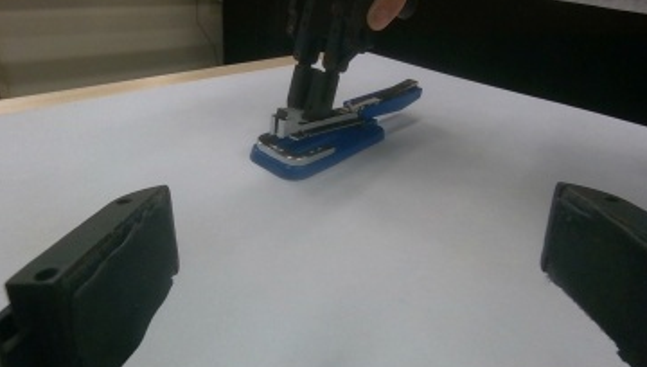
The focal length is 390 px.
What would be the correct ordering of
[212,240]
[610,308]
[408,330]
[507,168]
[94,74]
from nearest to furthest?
[610,308]
[408,330]
[212,240]
[507,168]
[94,74]

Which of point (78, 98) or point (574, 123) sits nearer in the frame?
point (78, 98)

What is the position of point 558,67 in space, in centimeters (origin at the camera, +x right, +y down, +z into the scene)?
(45.5, -22.5, 75.1)

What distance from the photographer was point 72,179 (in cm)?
26.5

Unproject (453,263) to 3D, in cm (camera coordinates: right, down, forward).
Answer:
(7.9, 4.9, 23.9)

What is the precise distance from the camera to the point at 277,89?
0.467 meters

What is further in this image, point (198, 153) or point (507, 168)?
point (507, 168)

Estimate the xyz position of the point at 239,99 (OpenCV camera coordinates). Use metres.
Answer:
(-0.091, -0.092, 0.424)

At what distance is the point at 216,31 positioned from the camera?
1675mm

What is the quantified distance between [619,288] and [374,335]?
129mm

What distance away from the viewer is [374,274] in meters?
0.223

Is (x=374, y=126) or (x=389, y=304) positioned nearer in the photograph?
(x=389, y=304)

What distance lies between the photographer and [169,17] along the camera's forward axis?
151.1cm

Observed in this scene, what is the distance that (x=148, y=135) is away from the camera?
1.080 feet

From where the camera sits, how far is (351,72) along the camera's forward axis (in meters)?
0.572

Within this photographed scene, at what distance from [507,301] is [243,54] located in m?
1.552

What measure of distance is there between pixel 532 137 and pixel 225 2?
145.6cm

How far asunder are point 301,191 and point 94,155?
0.160m

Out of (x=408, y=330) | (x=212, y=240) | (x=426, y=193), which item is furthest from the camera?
(x=426, y=193)

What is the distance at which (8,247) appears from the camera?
0.205 m

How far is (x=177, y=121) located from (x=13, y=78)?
50.92 inches

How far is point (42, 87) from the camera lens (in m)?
1.323

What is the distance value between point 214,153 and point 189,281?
14.1 cm
